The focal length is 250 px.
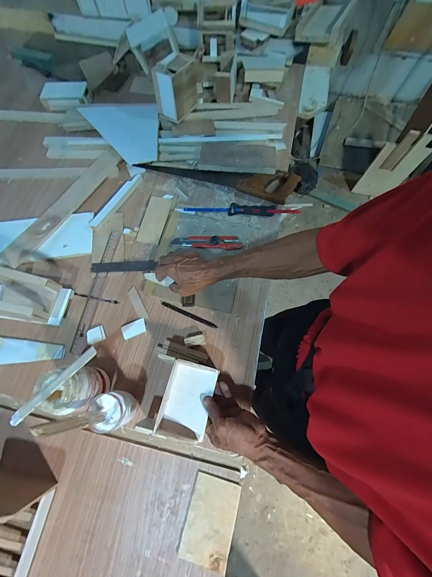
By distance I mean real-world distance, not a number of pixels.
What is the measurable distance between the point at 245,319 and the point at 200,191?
0.38 meters

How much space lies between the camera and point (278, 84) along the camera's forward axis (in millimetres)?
779

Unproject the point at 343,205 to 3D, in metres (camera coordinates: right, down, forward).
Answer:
(0.800, -0.522, 1.572)

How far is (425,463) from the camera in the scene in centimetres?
18.2

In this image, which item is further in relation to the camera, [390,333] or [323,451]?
[323,451]

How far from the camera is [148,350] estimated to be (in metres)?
0.56

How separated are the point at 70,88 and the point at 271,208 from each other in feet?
2.36

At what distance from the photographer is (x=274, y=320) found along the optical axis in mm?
798

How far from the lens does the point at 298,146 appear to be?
65.77 inches

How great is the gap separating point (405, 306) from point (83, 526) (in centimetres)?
61.0

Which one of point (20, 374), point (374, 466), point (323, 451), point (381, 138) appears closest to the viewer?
point (374, 466)

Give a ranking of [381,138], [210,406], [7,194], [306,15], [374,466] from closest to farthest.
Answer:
[374,466] < [210,406] < [7,194] < [306,15] < [381,138]

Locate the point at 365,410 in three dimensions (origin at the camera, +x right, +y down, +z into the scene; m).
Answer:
(0.139, 0.114, 0.238)

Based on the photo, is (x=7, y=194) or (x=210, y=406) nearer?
(x=210, y=406)

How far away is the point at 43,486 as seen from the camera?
0.45m

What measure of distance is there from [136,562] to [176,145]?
0.92 meters

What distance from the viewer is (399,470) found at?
199 mm

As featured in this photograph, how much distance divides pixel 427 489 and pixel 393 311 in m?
0.13

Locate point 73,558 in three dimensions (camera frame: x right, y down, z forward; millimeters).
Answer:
(-240, 452, 437)

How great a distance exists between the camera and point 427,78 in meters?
1.37

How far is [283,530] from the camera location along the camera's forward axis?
3.379 ft

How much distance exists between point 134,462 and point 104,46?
1274mm

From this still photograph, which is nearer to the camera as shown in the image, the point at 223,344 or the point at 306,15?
the point at 223,344
